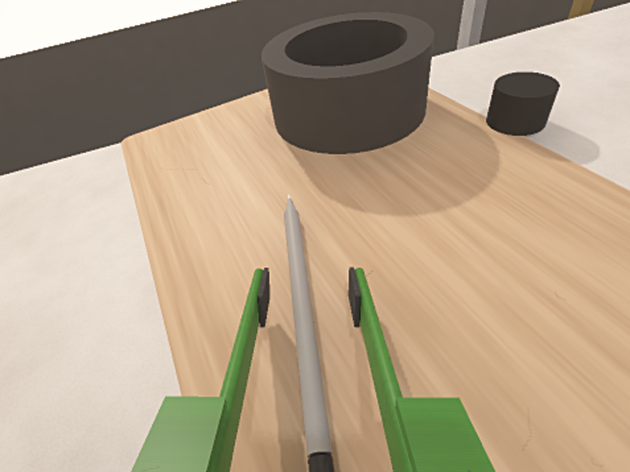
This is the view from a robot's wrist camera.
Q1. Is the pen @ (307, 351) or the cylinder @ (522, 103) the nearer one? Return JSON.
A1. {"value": "pen"}

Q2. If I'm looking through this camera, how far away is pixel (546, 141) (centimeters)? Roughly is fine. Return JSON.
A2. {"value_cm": 22}

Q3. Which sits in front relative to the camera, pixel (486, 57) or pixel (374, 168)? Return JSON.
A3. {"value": "pixel (374, 168)"}

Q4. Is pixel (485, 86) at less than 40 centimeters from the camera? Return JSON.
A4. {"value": true}

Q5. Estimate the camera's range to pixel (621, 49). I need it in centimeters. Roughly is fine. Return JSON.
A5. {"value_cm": 29}

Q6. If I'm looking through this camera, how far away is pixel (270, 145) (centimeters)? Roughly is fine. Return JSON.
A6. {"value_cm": 25}

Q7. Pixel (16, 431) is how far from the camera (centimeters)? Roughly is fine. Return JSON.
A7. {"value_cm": 14}

